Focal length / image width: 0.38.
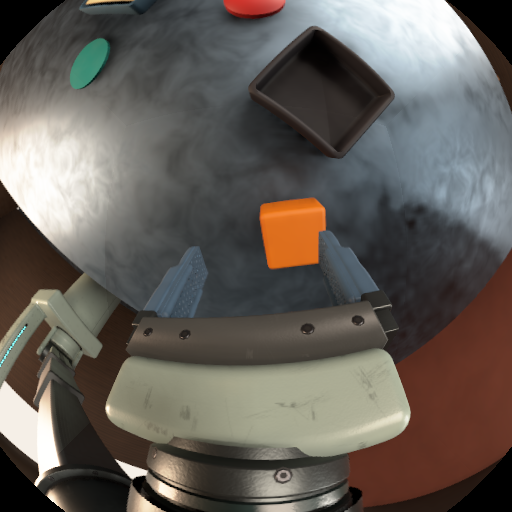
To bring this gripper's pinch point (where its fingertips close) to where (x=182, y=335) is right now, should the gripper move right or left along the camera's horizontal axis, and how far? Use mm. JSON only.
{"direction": "left", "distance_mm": 29}

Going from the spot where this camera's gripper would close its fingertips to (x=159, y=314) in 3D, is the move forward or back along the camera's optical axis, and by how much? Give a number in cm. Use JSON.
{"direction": "back", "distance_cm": 6.5}

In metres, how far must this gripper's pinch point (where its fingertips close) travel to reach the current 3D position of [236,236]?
0.13

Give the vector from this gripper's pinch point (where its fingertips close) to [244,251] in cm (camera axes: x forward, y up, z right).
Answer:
(13.3, 0.5, -2.0)

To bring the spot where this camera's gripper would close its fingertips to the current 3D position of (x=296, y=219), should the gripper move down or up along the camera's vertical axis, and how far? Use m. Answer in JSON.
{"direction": "up", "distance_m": 0.038}

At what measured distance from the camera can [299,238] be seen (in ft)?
0.71

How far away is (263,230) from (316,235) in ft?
0.20

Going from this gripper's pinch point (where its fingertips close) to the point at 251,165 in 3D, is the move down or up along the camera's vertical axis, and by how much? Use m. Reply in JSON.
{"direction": "up", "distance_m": 0.111}

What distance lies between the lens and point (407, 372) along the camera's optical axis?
1261 millimetres

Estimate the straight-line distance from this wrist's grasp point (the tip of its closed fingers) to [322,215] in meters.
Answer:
0.10

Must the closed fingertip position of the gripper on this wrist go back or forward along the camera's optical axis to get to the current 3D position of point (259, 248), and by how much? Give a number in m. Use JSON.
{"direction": "forward", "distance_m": 0.130}

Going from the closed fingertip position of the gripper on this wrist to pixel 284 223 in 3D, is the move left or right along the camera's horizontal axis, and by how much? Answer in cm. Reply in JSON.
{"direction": "right", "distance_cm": 2.9}

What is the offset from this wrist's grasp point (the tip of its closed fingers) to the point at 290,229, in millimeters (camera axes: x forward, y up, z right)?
(58, 28, 36)

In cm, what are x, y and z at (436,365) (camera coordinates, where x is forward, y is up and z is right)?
(102.4, -103.8, 171.1)

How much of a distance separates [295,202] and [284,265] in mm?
79

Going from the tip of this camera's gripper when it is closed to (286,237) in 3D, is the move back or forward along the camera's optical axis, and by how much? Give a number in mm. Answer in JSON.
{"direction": "forward", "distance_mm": 63}

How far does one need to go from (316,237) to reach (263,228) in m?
0.06

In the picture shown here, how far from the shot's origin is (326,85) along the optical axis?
15.5cm

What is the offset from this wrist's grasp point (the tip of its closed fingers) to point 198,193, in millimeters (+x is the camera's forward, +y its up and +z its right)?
(89, 82, -80)

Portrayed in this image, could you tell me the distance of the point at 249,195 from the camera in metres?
0.24
